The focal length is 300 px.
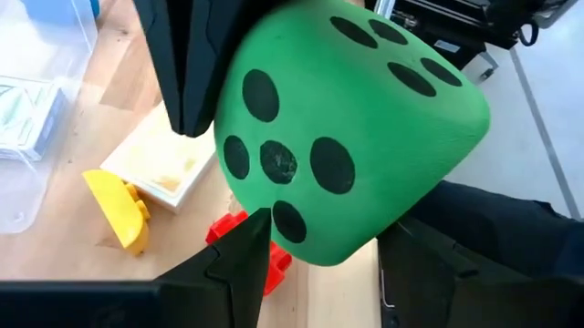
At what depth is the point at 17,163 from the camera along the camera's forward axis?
225 mm

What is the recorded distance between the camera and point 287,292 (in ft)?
0.78

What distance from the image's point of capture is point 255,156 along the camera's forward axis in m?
0.09

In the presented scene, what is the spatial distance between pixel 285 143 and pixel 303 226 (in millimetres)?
27

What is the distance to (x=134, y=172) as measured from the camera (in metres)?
0.23

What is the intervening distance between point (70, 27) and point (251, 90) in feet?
1.07

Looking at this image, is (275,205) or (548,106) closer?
(275,205)

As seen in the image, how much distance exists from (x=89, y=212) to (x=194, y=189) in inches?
3.11

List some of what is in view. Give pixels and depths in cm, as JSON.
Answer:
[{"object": "yellow block", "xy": [123, 205], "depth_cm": 20.6}, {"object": "green die", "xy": [356, 137], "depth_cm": 7.1}]

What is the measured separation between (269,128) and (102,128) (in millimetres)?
238

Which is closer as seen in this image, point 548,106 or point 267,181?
point 267,181

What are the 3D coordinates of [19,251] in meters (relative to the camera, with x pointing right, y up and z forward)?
(-0.190, -0.059, 0.203)

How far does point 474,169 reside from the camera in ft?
4.44

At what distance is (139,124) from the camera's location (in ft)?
0.89

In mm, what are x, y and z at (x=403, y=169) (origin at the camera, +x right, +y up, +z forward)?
(26, -1, 70)

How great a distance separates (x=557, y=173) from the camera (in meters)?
1.49

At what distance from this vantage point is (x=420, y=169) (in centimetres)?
6.9

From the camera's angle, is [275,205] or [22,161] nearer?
[275,205]
